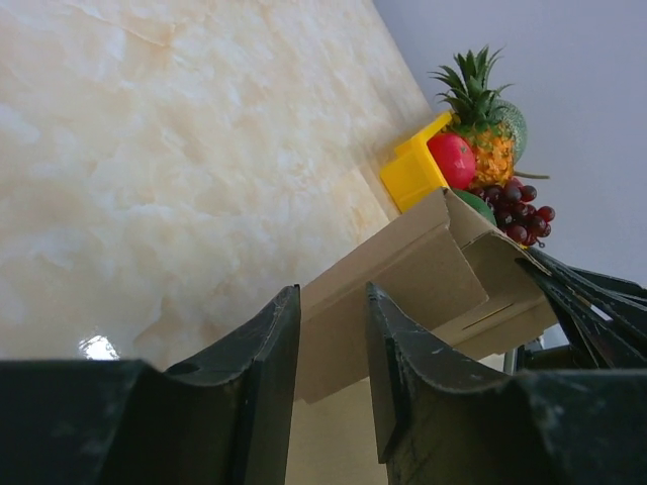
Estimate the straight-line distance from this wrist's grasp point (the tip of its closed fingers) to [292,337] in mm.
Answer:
45

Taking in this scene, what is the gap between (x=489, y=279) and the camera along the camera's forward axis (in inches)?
9.70

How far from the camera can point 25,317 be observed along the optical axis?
0.14 meters

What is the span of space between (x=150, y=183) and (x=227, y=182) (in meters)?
0.05

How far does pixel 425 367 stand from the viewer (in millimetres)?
74

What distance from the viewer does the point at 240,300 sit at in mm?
225

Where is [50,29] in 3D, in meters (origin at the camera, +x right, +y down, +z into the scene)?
(-0.139, -0.107, 0.195)

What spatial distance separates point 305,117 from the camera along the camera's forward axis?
356mm

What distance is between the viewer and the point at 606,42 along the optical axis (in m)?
0.61

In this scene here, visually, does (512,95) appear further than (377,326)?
Yes

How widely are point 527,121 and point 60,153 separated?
2.394 feet

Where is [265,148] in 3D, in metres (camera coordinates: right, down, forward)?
(-0.047, -0.071, 0.294)

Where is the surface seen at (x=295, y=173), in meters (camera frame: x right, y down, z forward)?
(-0.026, -0.055, 0.312)

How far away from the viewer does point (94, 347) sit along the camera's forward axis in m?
0.16

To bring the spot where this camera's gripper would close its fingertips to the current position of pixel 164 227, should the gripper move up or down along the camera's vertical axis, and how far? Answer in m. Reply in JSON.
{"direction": "up", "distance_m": 0.027}

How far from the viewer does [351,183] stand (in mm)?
377

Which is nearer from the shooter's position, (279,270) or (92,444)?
(92,444)

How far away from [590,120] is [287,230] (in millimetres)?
639

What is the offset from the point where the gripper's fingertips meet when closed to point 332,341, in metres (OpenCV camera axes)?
(0.001, 0.025, 0.029)

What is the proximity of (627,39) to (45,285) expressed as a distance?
2.606ft

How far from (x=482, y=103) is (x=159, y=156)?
0.42 meters

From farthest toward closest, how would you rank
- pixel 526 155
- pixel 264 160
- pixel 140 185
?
pixel 526 155 > pixel 264 160 > pixel 140 185

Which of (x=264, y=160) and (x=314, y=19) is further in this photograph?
(x=314, y=19)

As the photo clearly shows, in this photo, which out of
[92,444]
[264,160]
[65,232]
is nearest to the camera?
[92,444]

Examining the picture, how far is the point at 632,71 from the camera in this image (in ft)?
2.01

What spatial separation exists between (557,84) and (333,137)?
501 millimetres

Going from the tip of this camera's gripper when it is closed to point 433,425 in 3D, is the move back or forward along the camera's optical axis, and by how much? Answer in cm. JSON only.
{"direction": "back", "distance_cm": 9.6}
